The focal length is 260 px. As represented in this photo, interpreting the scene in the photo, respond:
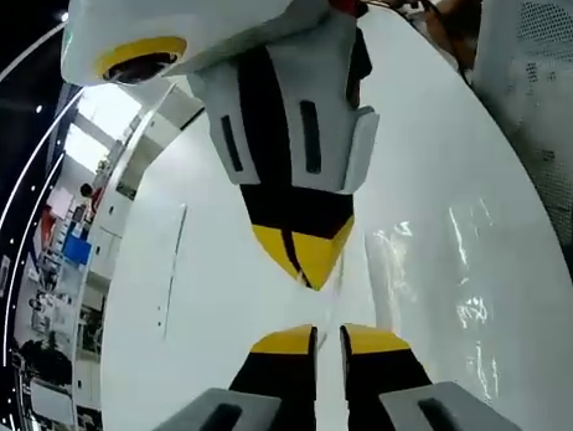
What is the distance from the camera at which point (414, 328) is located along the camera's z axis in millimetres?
184

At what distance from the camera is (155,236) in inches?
25.37

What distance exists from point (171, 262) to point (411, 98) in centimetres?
52.7

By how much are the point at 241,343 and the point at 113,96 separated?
5.48 m

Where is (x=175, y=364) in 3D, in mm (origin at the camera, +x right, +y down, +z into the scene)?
(-201, 257, 373)

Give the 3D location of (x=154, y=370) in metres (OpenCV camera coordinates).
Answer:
(-0.278, 0.312, 0.413)

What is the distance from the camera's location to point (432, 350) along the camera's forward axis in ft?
0.54

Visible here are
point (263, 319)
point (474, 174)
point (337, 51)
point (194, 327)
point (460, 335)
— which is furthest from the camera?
point (194, 327)

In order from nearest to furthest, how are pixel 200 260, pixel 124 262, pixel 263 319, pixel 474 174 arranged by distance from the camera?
pixel 474 174
pixel 263 319
pixel 200 260
pixel 124 262

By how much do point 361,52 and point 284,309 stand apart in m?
0.26

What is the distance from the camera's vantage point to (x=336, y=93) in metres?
0.08

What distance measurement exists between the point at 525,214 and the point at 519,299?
0.07 m

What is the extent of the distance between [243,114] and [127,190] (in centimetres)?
356.0

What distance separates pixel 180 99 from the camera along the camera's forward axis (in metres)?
3.33

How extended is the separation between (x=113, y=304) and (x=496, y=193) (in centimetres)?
104.1

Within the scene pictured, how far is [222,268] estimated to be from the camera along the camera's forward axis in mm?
387

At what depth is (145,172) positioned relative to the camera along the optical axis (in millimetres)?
1116

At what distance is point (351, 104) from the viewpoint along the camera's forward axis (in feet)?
0.27

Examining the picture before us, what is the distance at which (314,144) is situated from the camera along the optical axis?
0.315ft

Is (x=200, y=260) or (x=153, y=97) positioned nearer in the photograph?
(x=200, y=260)

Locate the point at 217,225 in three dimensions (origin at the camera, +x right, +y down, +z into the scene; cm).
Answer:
(-12.0, 1.8, 44.6)

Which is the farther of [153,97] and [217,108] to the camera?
[153,97]

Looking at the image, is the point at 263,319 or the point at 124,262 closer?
the point at 263,319
